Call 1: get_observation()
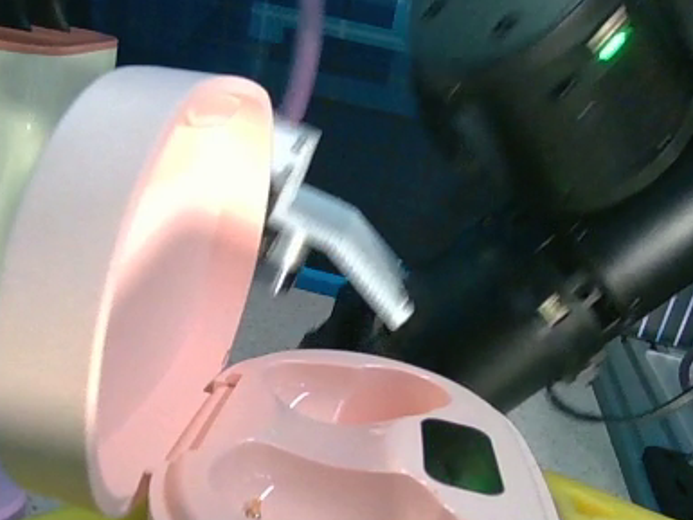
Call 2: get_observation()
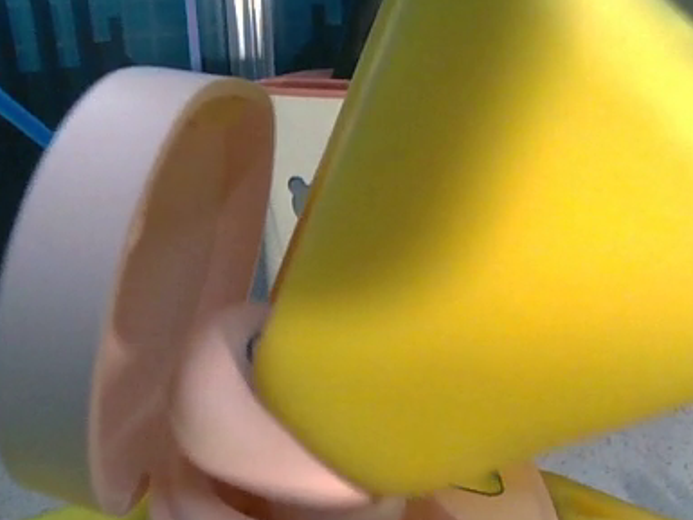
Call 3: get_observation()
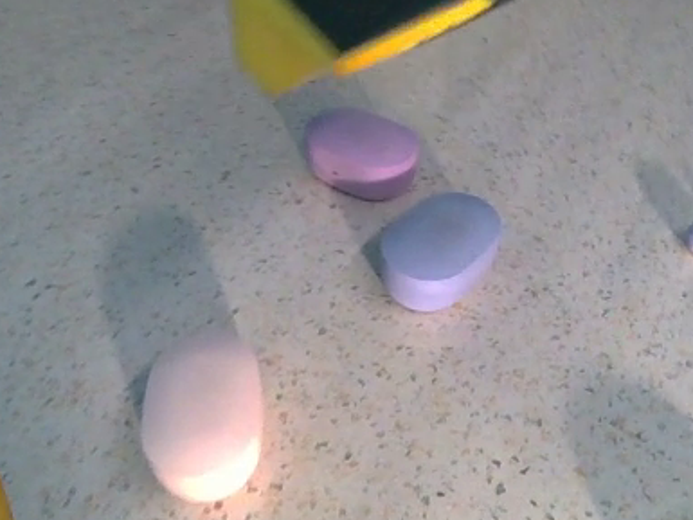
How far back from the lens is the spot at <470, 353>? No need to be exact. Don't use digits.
twenty-nine centimetres
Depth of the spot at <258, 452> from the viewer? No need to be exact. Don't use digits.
twenty-four centimetres
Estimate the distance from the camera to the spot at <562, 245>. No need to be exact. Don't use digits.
thirty-three centimetres
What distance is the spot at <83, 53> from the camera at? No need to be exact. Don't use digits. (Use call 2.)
sixty-four centimetres
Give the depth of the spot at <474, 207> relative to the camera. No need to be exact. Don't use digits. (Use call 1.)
sixty-nine centimetres
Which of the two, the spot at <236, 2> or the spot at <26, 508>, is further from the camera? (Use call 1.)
the spot at <236, 2>
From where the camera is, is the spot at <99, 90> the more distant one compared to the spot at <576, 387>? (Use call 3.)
yes
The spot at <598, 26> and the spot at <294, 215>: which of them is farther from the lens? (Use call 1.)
the spot at <294, 215>
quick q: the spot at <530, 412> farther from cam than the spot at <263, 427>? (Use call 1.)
yes
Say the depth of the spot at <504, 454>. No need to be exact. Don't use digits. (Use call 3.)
twenty-five centimetres
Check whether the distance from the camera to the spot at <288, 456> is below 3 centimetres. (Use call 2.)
no
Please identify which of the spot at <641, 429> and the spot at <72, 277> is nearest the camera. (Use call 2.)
the spot at <72, 277>
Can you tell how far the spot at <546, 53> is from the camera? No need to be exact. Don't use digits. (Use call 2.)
three centimetres
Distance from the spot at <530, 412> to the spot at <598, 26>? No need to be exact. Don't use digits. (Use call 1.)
forty-three centimetres
